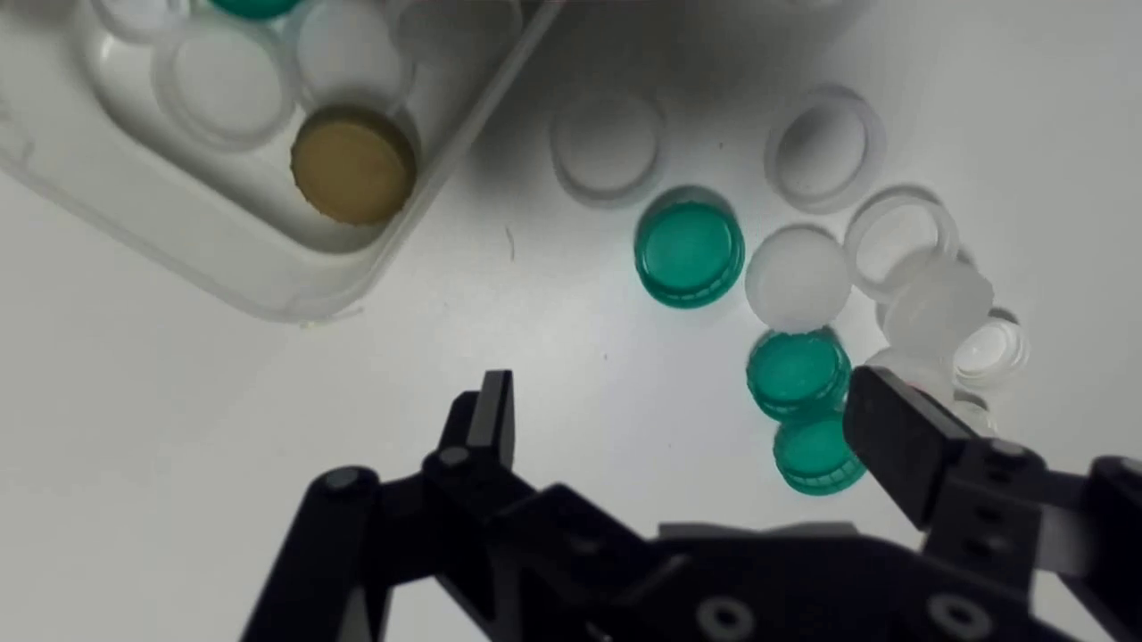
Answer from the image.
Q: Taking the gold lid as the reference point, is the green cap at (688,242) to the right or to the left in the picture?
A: right
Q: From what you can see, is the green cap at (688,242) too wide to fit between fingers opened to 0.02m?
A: yes
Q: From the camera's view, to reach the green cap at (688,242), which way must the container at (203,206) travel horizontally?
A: right
